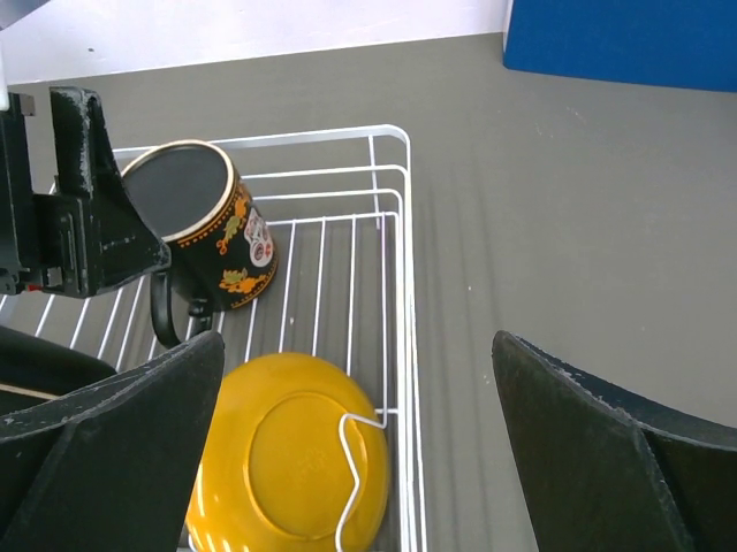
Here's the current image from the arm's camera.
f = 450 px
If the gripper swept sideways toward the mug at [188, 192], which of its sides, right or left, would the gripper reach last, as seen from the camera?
left
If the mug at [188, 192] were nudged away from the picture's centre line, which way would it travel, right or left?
left
